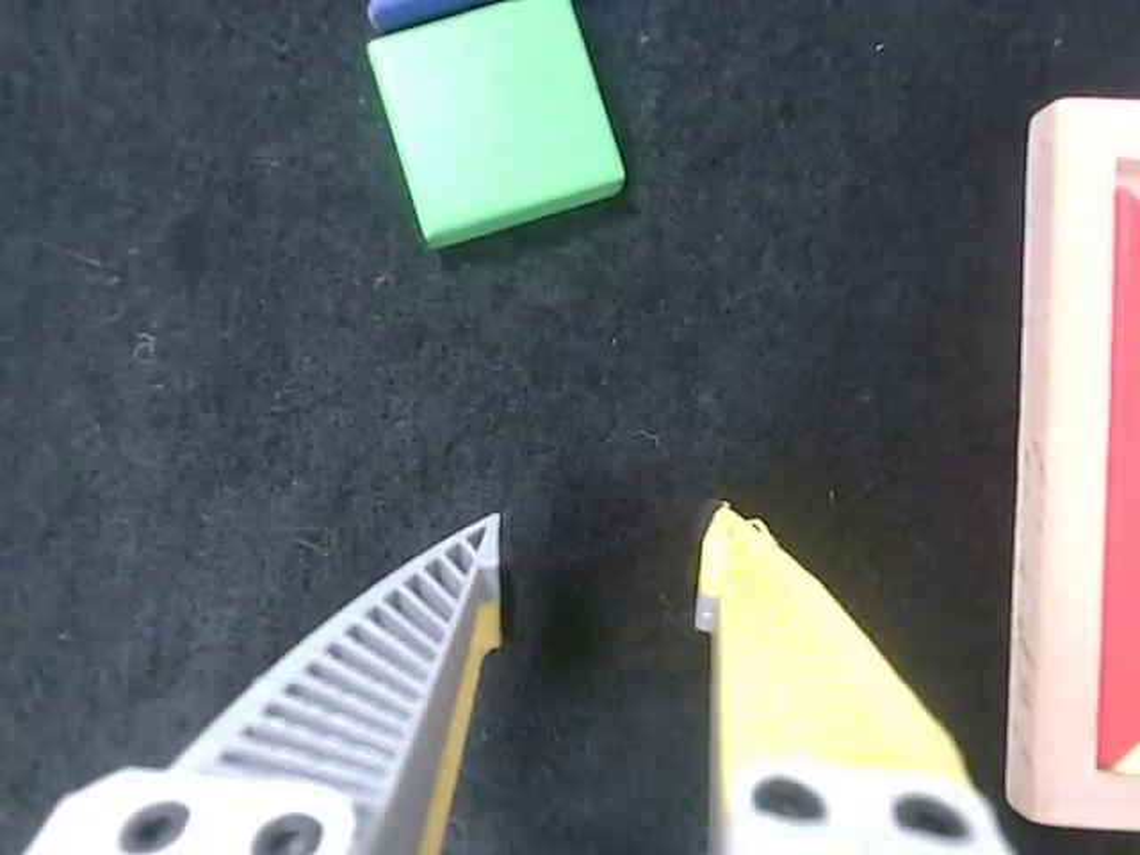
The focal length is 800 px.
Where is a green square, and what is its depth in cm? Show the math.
Pixel: (492, 118)
Opposite edges: (396, 147), (595, 87)
Span in the image = √((595 − 396)² + (147 − 87)²) = 208 px
Actual span ≈ 3.8 cm
Distance = focal length × actual span / span in the image = 800 × 3.8 / 208 = 14.6 cm
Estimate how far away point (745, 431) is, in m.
0.154
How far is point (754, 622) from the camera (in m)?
0.107
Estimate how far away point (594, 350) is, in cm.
15.6
